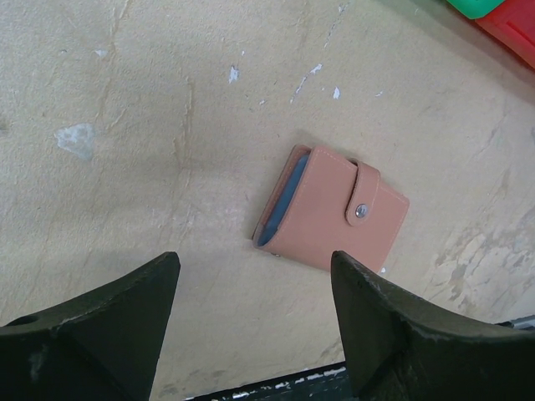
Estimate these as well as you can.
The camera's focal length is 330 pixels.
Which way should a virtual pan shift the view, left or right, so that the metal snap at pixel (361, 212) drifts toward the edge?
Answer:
left
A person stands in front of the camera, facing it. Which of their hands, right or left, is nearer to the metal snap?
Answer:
left
